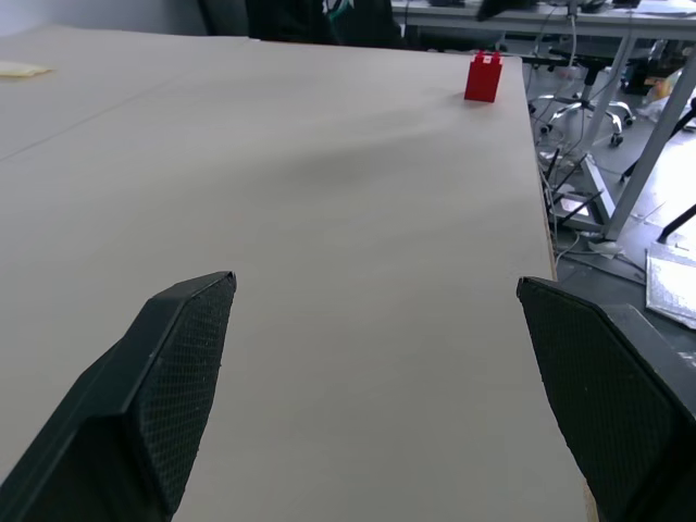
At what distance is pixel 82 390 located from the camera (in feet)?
0.20

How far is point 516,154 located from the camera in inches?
14.19

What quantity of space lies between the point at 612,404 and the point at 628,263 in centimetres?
173.1

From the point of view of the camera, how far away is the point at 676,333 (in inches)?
48.13

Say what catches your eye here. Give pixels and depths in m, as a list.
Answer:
- distant red cube (484, 75): 0.462 m

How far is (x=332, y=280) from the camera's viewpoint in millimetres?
227

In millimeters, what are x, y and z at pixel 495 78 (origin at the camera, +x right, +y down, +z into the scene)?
(160, -200, 462)

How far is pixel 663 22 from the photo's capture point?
3.340 ft

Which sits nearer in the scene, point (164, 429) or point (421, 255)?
point (164, 429)

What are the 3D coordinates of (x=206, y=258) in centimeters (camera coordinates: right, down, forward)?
(-8.0, -0.2, 24.3)

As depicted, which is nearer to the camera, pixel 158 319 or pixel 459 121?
pixel 158 319

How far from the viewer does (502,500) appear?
0.13 meters

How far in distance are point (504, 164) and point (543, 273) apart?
0.14 metres

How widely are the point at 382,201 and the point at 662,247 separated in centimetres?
168.6

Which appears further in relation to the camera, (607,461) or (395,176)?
(395,176)

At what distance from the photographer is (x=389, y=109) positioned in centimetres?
45.2

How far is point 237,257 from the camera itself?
0.24 metres

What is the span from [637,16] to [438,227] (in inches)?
45.49
